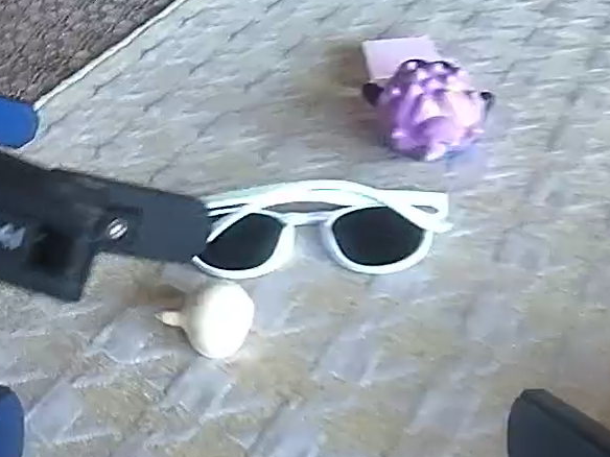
**What's the purple spiky toy's width? I need it in cm.**
4.9

**Say the depth of the purple spiky toy. I need it in cm.**
35.9

